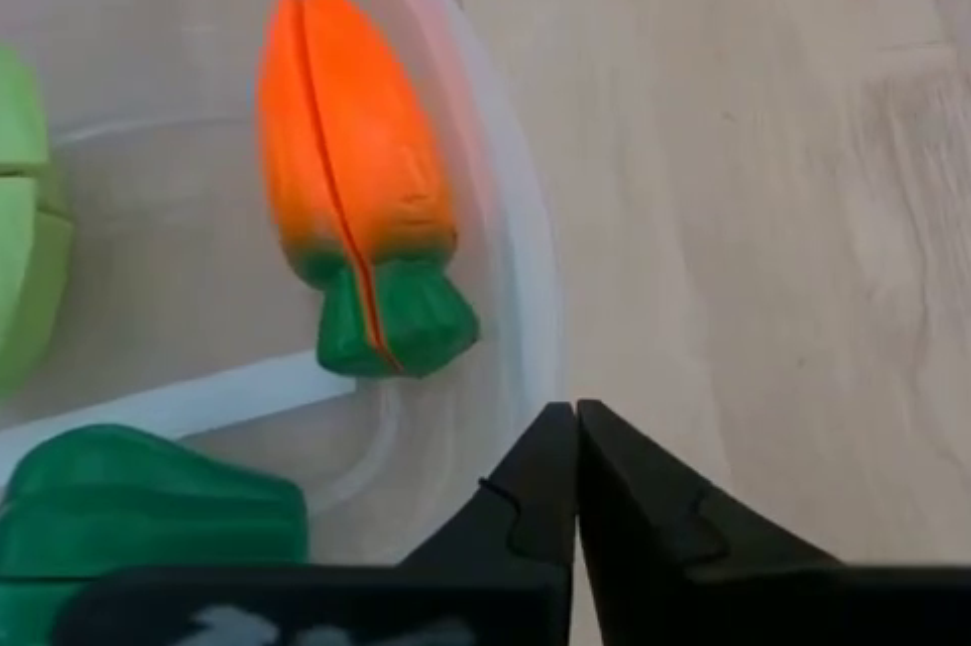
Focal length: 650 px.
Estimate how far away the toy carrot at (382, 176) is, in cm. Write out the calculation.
Physical span: about 3.5 cm
Endpoints: (270, 199), (444, 164)
Span in the image = sqrt((444 - 270)^2 + (199 - 164)^2) = 177 px
Distance = focal length * physical span / span in the image = 650 * 3.5 / 177 = 12.9 cm
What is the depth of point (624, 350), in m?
0.163
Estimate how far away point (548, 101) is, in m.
0.176
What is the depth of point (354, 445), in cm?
15.3
